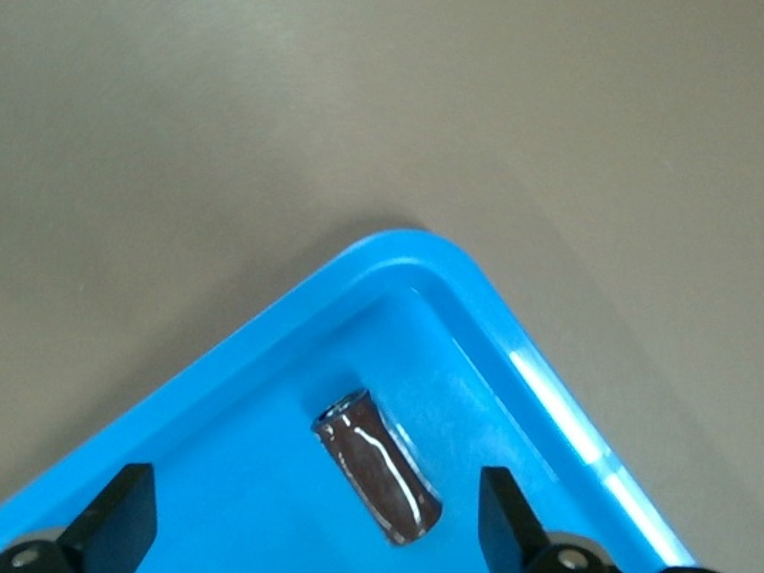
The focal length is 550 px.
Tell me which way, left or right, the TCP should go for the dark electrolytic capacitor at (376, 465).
Right

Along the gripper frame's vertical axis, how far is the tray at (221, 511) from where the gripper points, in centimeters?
Down 4.9 cm

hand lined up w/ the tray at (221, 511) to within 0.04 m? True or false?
False

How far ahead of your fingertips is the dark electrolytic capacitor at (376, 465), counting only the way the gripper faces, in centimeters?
6.0 cm

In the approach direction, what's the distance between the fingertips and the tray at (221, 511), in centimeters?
8.7 cm

